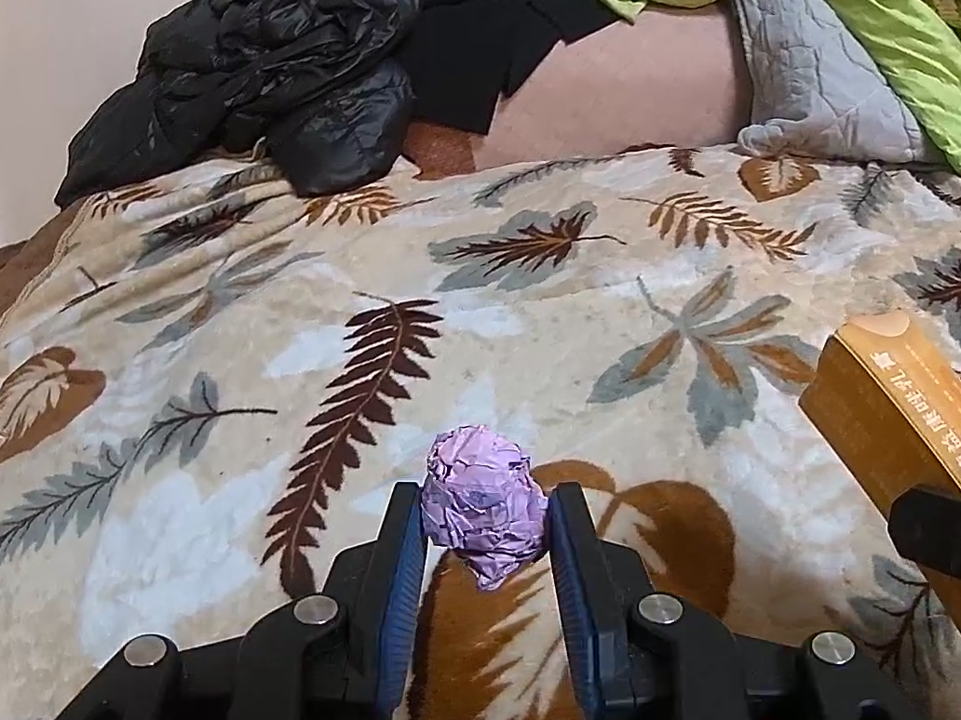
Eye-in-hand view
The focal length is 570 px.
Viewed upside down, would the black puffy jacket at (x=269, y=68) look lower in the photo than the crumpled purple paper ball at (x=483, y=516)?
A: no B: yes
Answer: B
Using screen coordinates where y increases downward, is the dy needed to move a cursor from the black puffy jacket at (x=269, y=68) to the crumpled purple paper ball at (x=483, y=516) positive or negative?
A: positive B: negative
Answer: A
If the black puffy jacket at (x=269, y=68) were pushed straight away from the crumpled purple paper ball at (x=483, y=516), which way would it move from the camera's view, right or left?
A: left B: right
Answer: A
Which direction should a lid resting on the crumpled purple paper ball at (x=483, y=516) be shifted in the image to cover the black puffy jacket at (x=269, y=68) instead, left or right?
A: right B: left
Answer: B
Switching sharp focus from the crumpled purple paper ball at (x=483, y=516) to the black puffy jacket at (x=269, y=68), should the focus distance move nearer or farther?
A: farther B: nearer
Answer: A
